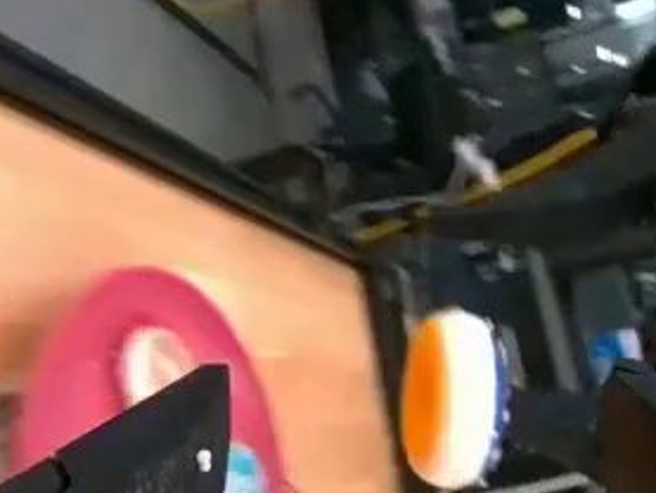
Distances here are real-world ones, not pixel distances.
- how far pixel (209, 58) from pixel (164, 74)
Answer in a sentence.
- distance from pixel (209, 58) to pixel (164, 74) is roughly 1.3 feet
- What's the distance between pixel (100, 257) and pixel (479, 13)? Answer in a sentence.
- The direct distance between pixel (100, 257) and pixel (479, 13) works out to 10.8 feet.
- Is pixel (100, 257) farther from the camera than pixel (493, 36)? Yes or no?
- No
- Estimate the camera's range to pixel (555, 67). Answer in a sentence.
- The depth of pixel (555, 67) is 10.5 feet.
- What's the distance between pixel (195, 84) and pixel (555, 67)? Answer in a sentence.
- Pixel (195, 84) and pixel (555, 67) sit about 5.1 feet from each other.
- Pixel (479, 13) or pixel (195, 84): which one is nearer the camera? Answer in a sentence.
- When pixel (479, 13) and pixel (195, 84) are compared by distance to the camera, the closer is pixel (195, 84).
